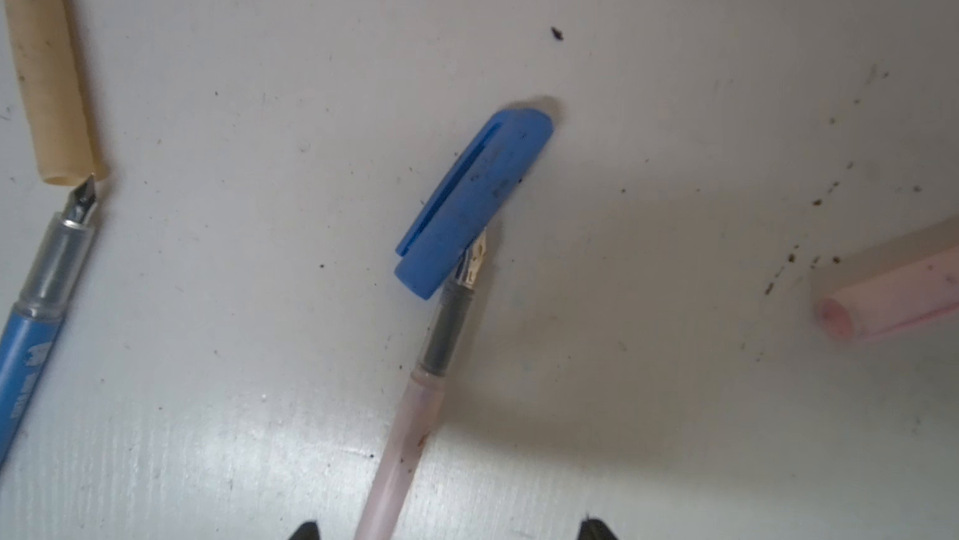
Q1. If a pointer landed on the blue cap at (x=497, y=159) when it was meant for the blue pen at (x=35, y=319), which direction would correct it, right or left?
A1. left

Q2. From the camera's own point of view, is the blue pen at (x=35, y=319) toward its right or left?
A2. left

